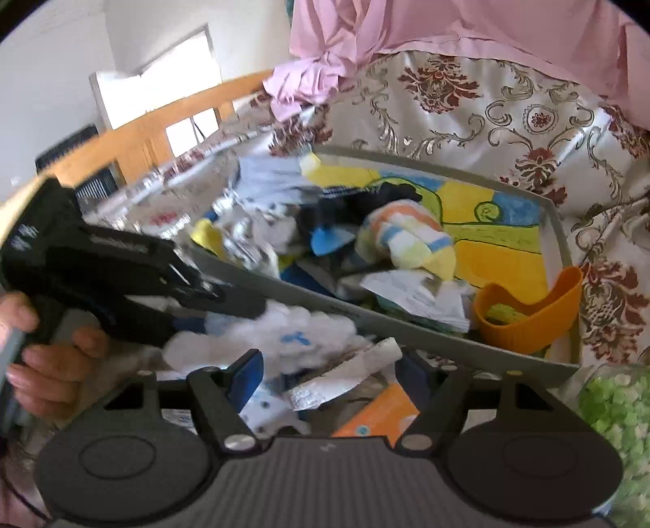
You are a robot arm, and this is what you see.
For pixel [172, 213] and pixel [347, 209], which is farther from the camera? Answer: Pixel [172, 213] is more distant.
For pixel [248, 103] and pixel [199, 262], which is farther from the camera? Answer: Pixel [248, 103] is more distant.
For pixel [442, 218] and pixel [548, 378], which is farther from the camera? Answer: Pixel [442, 218] is more distant.
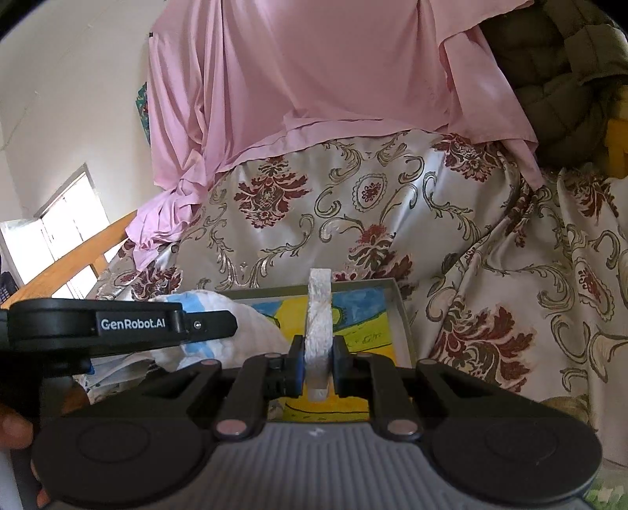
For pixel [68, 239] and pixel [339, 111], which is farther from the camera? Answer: Pixel [68, 239] is more distant.
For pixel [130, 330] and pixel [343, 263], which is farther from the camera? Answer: Pixel [343, 263] is more distant.
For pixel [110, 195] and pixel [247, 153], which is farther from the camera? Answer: Pixel [110, 195] is more distant.
